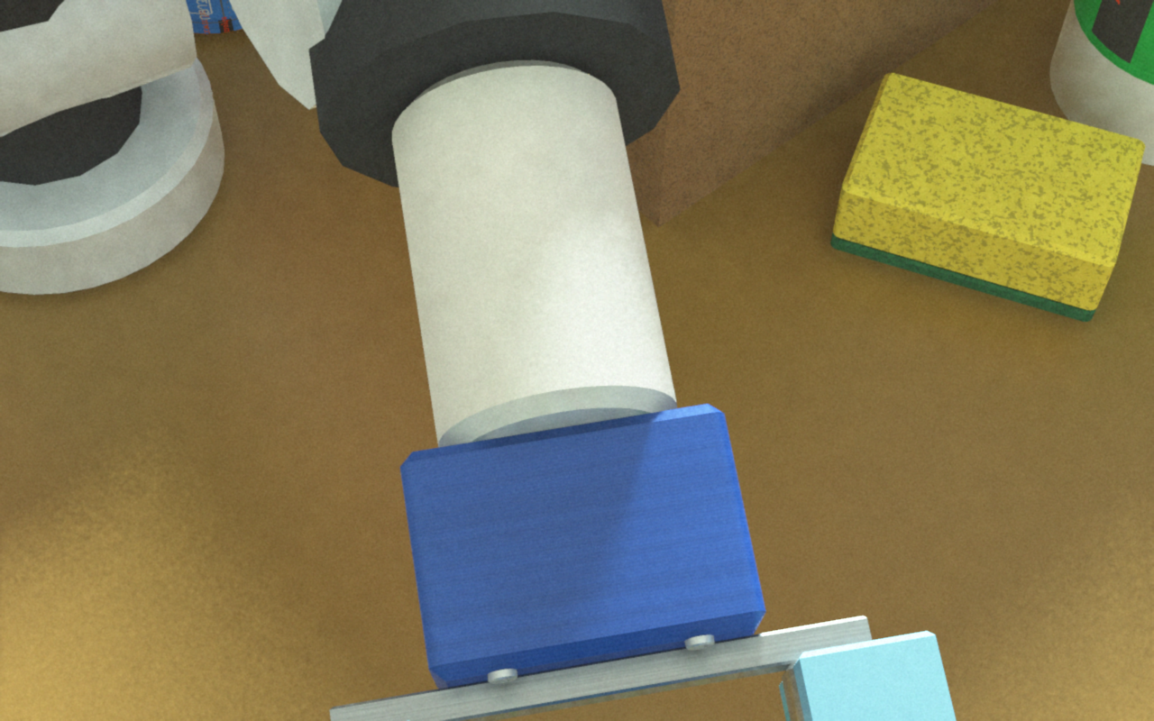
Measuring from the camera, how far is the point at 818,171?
0.668 m

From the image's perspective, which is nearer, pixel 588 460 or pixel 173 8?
pixel 588 460

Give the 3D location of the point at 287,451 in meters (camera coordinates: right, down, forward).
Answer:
(-0.100, 0.031, 0.591)

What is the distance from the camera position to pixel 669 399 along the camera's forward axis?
1.015 feet

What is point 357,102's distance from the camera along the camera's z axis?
32.4 cm

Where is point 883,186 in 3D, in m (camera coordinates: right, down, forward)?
(0.110, -0.063, 0.618)

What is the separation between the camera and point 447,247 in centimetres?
31.0

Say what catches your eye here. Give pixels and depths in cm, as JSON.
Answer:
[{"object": "sponge", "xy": [988, 196], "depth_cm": 61.5}]

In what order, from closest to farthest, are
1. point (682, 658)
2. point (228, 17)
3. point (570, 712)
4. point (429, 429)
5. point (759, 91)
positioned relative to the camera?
1. point (682, 658)
2. point (570, 712)
3. point (429, 429)
4. point (759, 91)
5. point (228, 17)

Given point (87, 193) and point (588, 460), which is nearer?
point (588, 460)

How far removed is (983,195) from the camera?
61.6cm

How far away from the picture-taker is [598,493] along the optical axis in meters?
0.299

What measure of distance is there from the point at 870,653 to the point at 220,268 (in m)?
0.403

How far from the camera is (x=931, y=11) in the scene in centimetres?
68.9

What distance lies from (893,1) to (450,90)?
38.5 centimetres

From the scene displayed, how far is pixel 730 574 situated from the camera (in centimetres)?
29.4

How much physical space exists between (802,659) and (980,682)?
0.277 metres

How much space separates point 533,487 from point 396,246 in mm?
356
